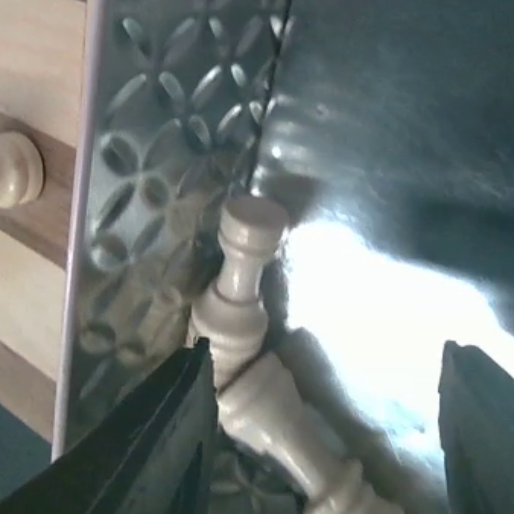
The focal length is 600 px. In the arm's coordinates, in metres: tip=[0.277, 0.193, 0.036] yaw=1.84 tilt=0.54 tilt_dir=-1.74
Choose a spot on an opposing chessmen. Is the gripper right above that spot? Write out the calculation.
Opposing chessmen: pixel (0, 174)
Where the gripper would land: (385, 314)
Gap right in the picture ≈ -0.072 m
Gap up in the picture ≈ 0.026 m
Picture right, in the arm's axes = (cos(yaw), sin(yaw)) = (cos(1.84), sin(1.84)) = (-0.266, 0.964)
Picture up, in the arm's axes = (-sin(yaw), cos(yaw)) = (-0.964, -0.266)
Move = gap right × picture right + gap up × picture up = -0.072 × (-0.266, 0.964) + 0.026 × (-0.964, -0.266) = (-0.006, -0.076) m
Target = tip + move = (0.277, 0.193) + (-0.006, -0.076) = (0.271, 0.117) m
Length of the move = √((-0.006)² + (-0.076)²) = 0.076 m
Lined up (within 0.02 m)? 0.076 ≥ 0.02, so no
